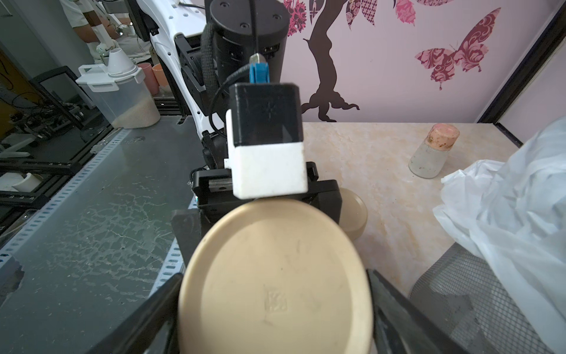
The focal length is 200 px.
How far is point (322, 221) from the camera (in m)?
0.09
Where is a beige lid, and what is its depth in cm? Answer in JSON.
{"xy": [276, 286], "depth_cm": 8.3}
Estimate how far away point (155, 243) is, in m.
0.41
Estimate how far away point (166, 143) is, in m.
0.64
